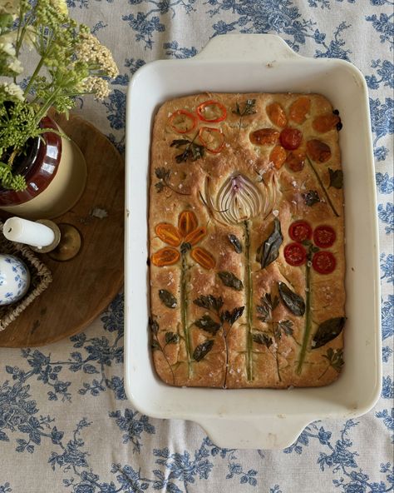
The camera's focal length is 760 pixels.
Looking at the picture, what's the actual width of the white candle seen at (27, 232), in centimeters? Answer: Something like 2.1cm.
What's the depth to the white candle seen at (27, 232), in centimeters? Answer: I'd say 67.6cm.
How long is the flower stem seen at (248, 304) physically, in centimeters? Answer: Around 15.9cm, longest side.
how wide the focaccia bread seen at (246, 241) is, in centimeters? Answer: Somewhere near 19.3cm.
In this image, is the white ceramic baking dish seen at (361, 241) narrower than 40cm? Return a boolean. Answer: True
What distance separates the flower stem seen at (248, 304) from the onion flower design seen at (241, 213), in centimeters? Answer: Estimated: 9.1cm.
